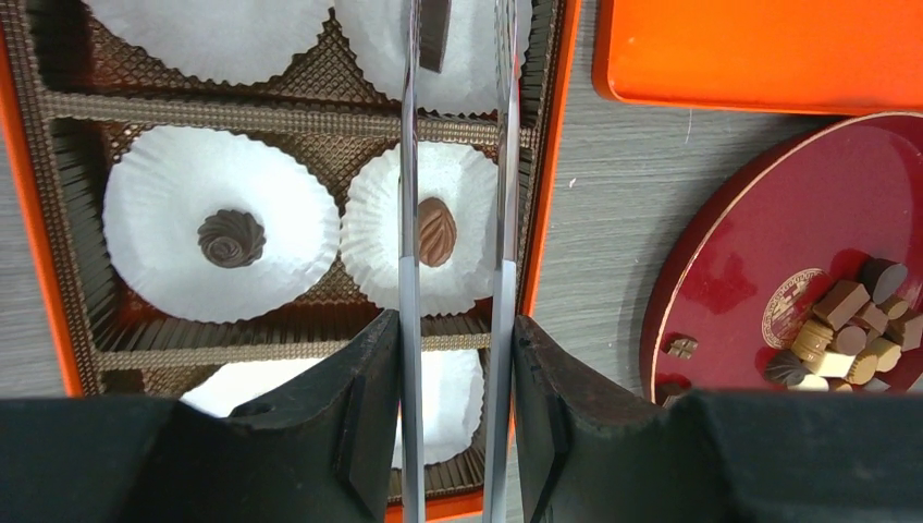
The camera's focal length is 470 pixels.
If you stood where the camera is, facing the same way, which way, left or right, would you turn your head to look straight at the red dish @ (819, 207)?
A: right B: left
A
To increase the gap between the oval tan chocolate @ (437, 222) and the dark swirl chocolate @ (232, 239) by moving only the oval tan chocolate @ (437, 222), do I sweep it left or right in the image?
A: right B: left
A
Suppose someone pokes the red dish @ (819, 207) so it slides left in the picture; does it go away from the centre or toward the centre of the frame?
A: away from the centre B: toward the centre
B
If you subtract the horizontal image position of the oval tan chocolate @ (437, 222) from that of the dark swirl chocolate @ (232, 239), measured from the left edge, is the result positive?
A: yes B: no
B
